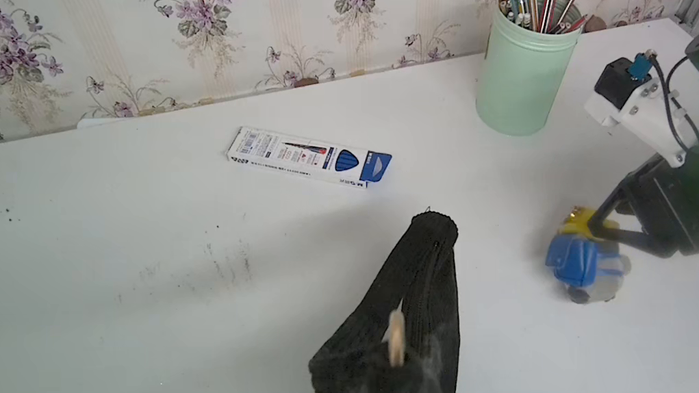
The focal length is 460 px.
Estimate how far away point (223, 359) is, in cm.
43.0
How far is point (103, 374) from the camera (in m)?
0.416
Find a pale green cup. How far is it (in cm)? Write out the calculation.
Location: (528, 57)
Opposite edges: (483, 66), (559, 86)
Size in pixels = √((559 - 483)² + (86 - 66)²) = 79 px
Actual size ≈ 9.9 cm
Distance from the camera = focal length × actual size / size in pixels = 460 × 9.9 / 79 = 57.6 cm
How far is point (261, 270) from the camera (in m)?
0.488
